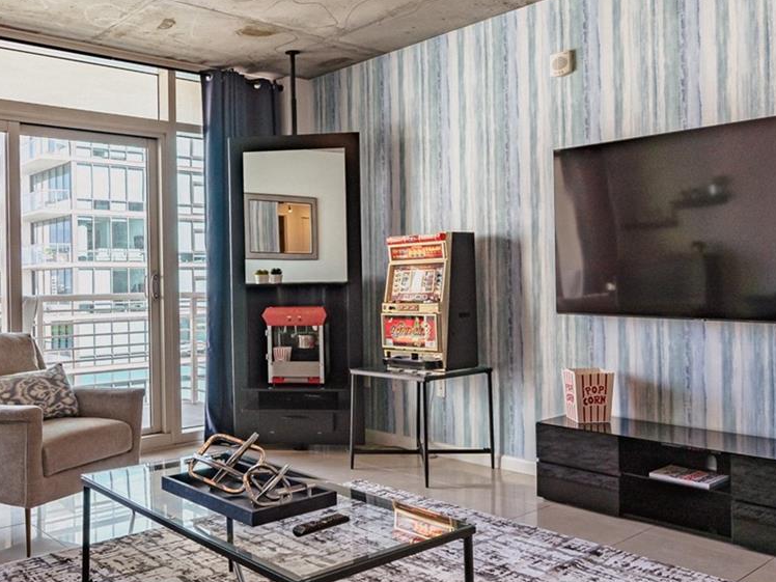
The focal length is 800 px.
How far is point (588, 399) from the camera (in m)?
3.85
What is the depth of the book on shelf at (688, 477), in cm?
337.5
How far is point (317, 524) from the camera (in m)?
2.17
